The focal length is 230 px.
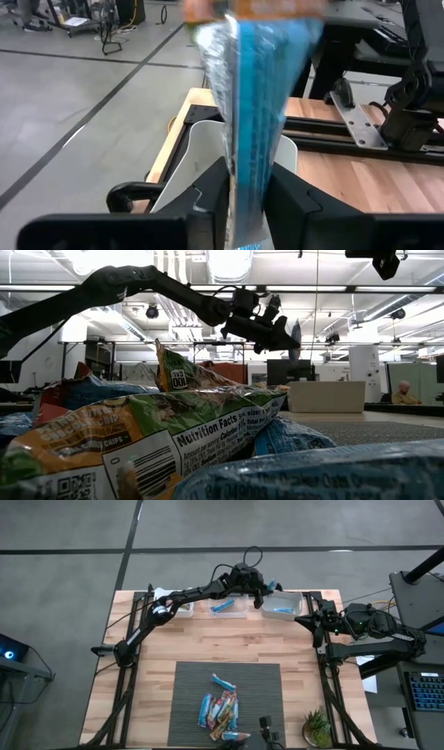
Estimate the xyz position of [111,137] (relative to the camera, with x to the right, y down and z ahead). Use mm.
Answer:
(-821, 73, 1633)

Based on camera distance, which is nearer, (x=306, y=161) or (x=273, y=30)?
(x=273, y=30)

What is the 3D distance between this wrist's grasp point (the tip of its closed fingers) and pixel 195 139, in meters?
0.21

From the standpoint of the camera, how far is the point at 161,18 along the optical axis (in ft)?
13.73

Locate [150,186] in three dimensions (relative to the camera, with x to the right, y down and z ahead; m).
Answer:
(-0.090, 0.072, 0.273)

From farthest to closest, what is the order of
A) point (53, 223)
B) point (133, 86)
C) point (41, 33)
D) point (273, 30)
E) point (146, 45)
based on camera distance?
point (41, 33) → point (146, 45) → point (133, 86) → point (273, 30) → point (53, 223)

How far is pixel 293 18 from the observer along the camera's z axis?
62 mm

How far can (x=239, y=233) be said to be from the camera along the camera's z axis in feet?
0.32

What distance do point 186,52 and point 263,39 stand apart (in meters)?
3.10

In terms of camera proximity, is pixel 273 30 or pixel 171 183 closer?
pixel 273 30

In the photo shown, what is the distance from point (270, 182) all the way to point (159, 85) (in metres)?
2.31

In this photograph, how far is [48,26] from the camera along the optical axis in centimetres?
336.4

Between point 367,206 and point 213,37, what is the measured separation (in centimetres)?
34.0

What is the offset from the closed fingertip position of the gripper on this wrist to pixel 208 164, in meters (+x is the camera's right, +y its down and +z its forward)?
(-0.032, 0.038, 0.231)

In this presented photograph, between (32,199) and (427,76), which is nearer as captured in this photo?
(427,76)

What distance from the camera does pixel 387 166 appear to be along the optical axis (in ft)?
1.20

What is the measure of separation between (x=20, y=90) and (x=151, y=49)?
4.859ft

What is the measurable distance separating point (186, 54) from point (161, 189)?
2864mm

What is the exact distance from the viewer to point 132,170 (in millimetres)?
1400

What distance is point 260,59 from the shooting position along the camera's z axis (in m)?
0.06

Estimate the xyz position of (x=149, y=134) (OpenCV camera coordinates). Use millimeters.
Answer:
(-555, 54, 1676)

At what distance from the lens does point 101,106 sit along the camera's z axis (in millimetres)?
1942

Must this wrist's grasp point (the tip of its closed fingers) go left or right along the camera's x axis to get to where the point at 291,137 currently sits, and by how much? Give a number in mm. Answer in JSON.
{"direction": "right", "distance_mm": 109}

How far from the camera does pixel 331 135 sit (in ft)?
1.37

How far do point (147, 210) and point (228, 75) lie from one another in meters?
0.26

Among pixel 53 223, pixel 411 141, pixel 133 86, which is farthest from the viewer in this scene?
pixel 133 86

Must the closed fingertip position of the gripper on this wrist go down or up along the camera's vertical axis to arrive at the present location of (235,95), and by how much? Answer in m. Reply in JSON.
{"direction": "up", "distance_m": 0.028}
